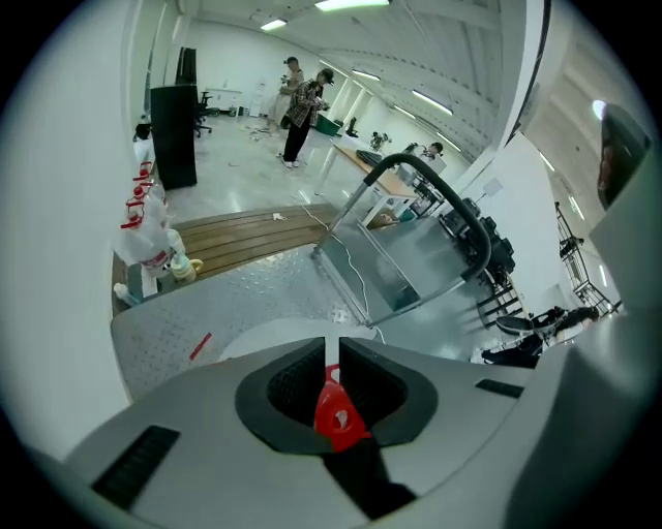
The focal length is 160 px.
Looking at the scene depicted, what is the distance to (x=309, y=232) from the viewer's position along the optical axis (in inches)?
58.61

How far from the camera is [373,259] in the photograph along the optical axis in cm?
62.2

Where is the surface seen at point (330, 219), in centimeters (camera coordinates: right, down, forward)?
(0.3, -51.9, 178.7)

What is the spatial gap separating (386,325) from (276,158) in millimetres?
3013

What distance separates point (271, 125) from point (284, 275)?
5137 millimetres

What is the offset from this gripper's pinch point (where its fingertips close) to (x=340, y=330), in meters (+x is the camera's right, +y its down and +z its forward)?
(0.043, 0.270, 0.609)

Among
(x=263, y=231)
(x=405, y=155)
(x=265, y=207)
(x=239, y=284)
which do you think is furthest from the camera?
(x=265, y=207)

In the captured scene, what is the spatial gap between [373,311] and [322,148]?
178.74 inches

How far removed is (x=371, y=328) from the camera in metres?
0.739

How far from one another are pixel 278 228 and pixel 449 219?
4.400 m

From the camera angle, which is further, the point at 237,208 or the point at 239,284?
the point at 237,208

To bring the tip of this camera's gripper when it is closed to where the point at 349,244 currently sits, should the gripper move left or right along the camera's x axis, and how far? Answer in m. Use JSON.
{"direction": "right", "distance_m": 0.076}

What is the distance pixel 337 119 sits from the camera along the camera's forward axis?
5126mm

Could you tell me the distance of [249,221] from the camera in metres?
1.272

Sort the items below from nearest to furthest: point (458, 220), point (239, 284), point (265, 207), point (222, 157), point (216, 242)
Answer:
point (239, 284) < point (216, 242) < point (265, 207) < point (222, 157) < point (458, 220)

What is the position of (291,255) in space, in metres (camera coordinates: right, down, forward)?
(-0.210, -0.042, 0.822)

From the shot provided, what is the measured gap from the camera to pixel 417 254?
1977 mm

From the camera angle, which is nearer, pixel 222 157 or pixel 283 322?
pixel 283 322

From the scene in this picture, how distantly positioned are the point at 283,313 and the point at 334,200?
2088mm

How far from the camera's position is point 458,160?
4150 millimetres

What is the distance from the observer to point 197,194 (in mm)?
1283

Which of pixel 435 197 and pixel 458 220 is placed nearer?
pixel 435 197

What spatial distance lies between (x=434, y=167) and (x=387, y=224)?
15.284ft

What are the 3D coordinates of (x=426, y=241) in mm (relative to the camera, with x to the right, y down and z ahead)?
(1684, -392, 2456)

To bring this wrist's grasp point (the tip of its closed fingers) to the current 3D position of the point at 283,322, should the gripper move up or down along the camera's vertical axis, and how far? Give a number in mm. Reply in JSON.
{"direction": "down", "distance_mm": 198}

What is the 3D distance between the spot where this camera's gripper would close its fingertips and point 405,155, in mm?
596

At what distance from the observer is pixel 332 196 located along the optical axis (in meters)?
2.379
